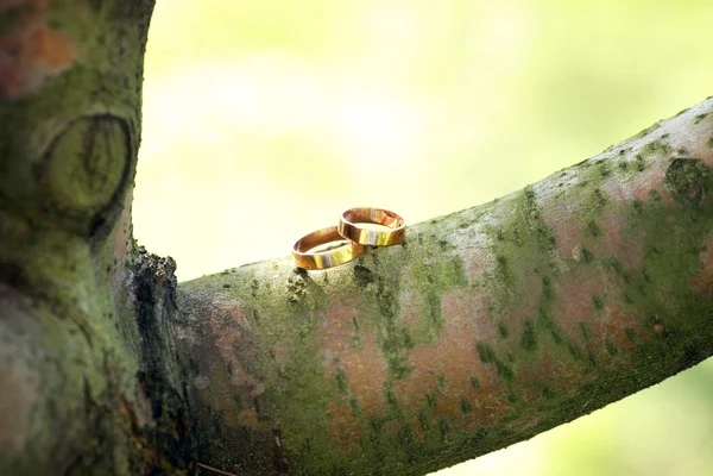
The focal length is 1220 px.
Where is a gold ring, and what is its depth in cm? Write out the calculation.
Position in the image: (325, 255)
Edge pixels: (292, 251), (364, 248)
Size in the image = sqrt((364 - 292)^2 + (251 - 248)^2) = 72 px
Actual size: about 2.2 cm
Distance from the camera = focal length * actual size / size in the image = 1220 * 2.2 / 72 = 37.3 cm
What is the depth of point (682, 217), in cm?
34.0
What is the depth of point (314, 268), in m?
0.371
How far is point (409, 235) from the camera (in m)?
0.374
